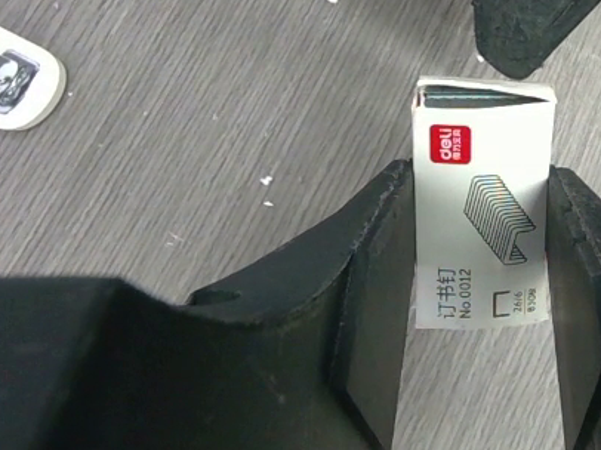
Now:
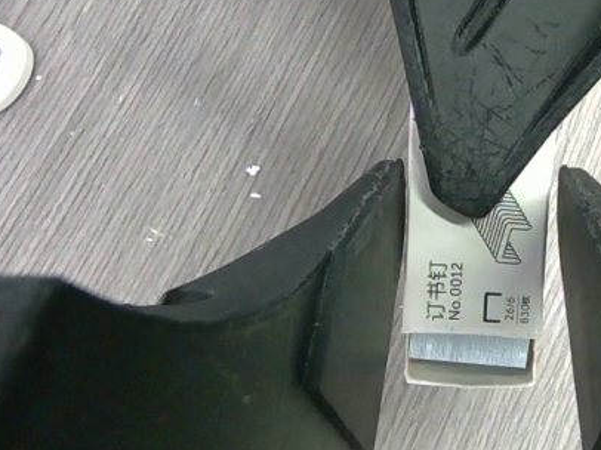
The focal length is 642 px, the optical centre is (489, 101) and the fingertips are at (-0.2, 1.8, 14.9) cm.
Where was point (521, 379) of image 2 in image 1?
[517, 374]
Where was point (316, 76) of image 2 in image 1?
[324, 93]
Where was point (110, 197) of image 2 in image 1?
[134, 205]
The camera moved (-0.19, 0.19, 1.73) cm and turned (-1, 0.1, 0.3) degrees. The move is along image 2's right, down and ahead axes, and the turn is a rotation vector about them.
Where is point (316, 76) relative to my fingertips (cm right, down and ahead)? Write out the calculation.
Same point in image 1: (324, 93)
Lens distortion: small
Without the rotation = (324, 93) rotated by (1, -0.1, -0.3) degrees = (323, 83)
Parallax in x = 323 − 316 = 7 px, too small to triangulate
Depth by eye ≈ 22.0 cm
Right of the camera = (x − centre x) × depth / focal length = (316 − 489) × 22.0 / 642 = -5.9 cm
Down from the camera = (y − centre y) × depth / focal length = (76 − 101) × 22.0 / 642 = -0.9 cm
From the fingertips = (right, down, depth) − fingertips = (-5.9, -0.9, 22.0) − (-0.2, 1.8, 14.9) = (-5.7, -2.7, 7.1) cm
Between the fingers? no
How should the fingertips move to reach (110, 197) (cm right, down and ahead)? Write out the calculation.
Same point in image 1: (134, 205)
Lens distortion: small
Without the rotation = (134, 205) rotated by (1, -0.1, -0.3) degrees = (134, 195)
Parallax in x = 134 − 110 = 24 px
Pixels from centre = 134 − 489 = -355 px
Depth = (focal length × move right − pixels from centre × move ahead) / parallax = (642 × (-0.19) − (-355) × 1.73) / 24 = (-121.98 − (-614.15)) / 24 = 492.17 / 24 = 20.5 cm
Right of the camera ≈ -12.3 cm
Down from the camera ≈ 3.1 cm
From the fingertips = (right, down, depth) − fingertips = (-12.3, 3.1, 20.5) − (-0.2, 1.8, 14.9) = (-12.1, 1.3, 5.6) cm
Between the fingers? no
